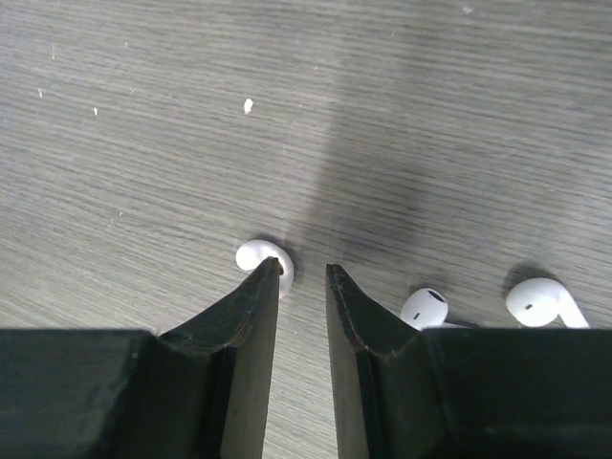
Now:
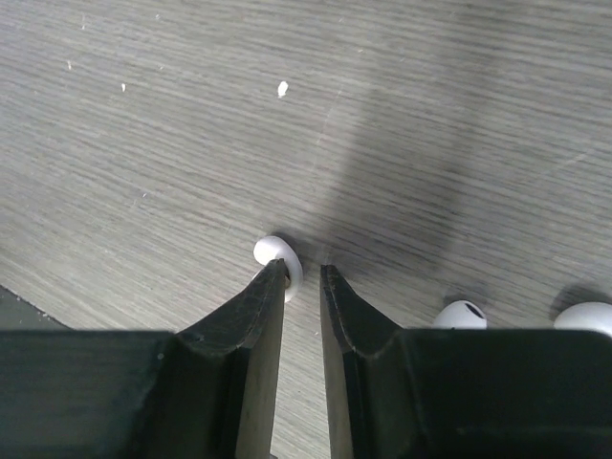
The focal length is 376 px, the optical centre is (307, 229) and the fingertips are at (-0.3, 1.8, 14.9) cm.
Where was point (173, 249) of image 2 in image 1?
[152, 264]
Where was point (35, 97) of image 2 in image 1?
[5, 124]
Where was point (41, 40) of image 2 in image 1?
[11, 70]
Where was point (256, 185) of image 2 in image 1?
[229, 196]
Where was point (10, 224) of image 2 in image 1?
out of view
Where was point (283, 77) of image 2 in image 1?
[248, 95]
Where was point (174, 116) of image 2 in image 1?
[146, 136]
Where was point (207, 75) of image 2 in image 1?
[176, 96]
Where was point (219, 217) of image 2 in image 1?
[195, 229]
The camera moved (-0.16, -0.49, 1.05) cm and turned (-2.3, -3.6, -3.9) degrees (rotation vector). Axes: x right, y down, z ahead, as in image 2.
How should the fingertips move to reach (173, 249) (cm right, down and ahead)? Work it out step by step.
Match in image 1: (152, 264)
Lens distortion: small
With the camera's turn undone = (152, 264) rotated by (2.3, 3.6, 3.9) degrees = (178, 239)
Disparity in y = 239 − 249 = -10 px
Pixels from centre = 239 − 229 = 10 px
Depth = (focal length × move down − pixels from centre × move ahead) / disparity = (376 × (-0.49) − 10 × 1.05) / (-10) = (-184.24 − 10.5) / (-10) = -194.74 / (-10) = 19.5 cm
Right of the camera = (x − centre x) × depth / focal length = (173 − 307) × 19.5 / 376 = -6.9 cm
Down from the camera = (y − centre y) × depth / focal length = (249 − 229) × 19.5 / 376 = 1.0 cm
Offset = (right, down, depth) − fingertips = (-6.9, 1.0, 19.5) − (-0.3, 1.8, 14.9) = (-6.6, -0.8, 4.6) cm
Between the fingers? no
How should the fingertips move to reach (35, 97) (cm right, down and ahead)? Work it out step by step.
Match in image 1: (5, 124)
Lens distortion: small
With the camera's turn undone = (5, 124) rotated by (2.3, 3.6, 3.9) degrees = (46, 94)
Disparity in x = 46 − 35 = 11 px
Pixels from centre = 46 − 307 = -261 px
Depth = (focal length × move right − pixels from centre × move ahead) / disparity = (376 × (-0.16) − (-261) × 1.05) / 11 = (-60.16 − (-274.05)) / 11 = 213.89 / 11 = 19.4 cm
Right of the camera ≈ -14.2 cm
Down from the camera ≈ -7.0 cm
Offset = (right, down, depth) − fingertips = (-14.2, -7.0, 19.4) − (-0.3, 1.8, 14.9) = (-13.9, -8.8, 4.5) cm
Between the fingers? no
